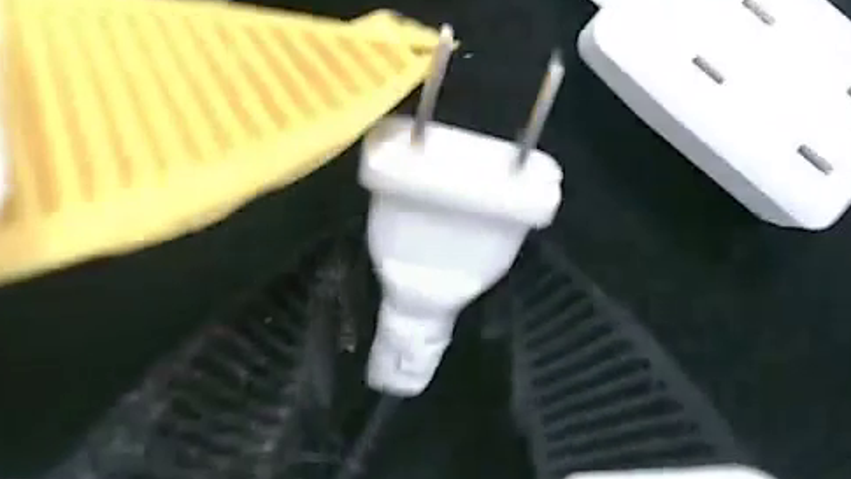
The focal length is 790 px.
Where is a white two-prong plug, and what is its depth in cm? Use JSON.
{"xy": [453, 206], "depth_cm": 10.3}
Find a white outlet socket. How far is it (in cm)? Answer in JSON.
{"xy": [755, 74], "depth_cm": 12.6}
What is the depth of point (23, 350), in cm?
14.0
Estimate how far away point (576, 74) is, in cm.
14.3
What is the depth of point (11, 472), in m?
0.14
